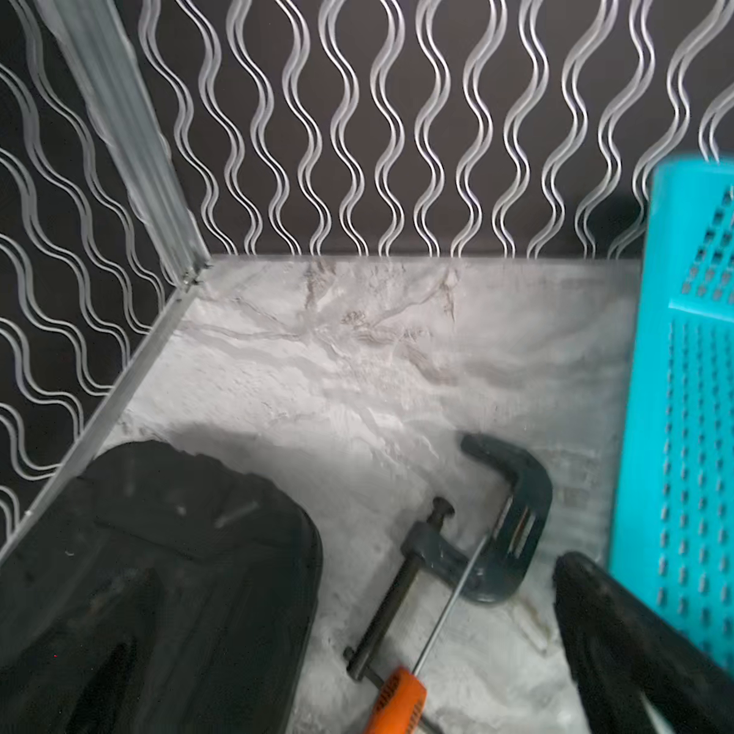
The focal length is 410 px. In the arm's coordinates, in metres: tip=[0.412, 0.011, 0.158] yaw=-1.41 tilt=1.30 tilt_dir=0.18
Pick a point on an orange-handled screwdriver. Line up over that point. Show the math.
Orange-handled screwdriver: pixel (396, 699)
Going straight down, the gripper lands at: (381, 694)
Offset right in the image ≈ 0.006 m
Offset up in the image ≈ -0.002 m
Image right, in the arm's axes = (cos(yaw), sin(yaw)) = (cos(-1.41), sin(-1.41)) = (0.160, -0.987)
Image up, in the arm's axes = (-sin(yaw), cos(yaw)) = (0.987, 0.160)
Move = offset right × image right + offset up × image up = 0.006 × (0.160, -0.987) + (-0.002) × (0.987, 0.160) = (-0.001, -0.006) m
Target = tip + move = (0.412, 0.011) + (-0.001, -0.006) = (0.411, 0.005) m
Length of the move = √((-0.001)² + (-0.006)²) = 0.006 m
Lined up before the move (within 0.02 m)? 0.006 < 0.02, so yes
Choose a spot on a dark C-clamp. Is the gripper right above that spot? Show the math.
Dark C-clamp: pixel (501, 526)
Going straight down, the gripper lands at: (381, 694)
Offset right in the image ≈ 0.069 m
Offset up in the image ≈ 0.070 m
Image right, in the arm's axes = (cos(yaw), sin(yaw)) = (cos(-1.41), sin(-1.41)) = (0.160, -0.987)
Image up, in the arm's axes = (-sin(yaw), cos(yaw)) = (0.987, 0.160)
Move = offset right × image right + offset up × image up = 0.069 × (0.160, -0.987) + 0.070 × (0.987, 0.160) = (0.080, -0.057) m
Target = tip + move = (0.412, 0.011) + (0.080, -0.057) = (0.492, -0.046) m
Length of the move = √(0.080² + (-0.057)²) = 0.098 m
Lined up (within 0.02 m)? 0.098 ≥ 0.02, so no
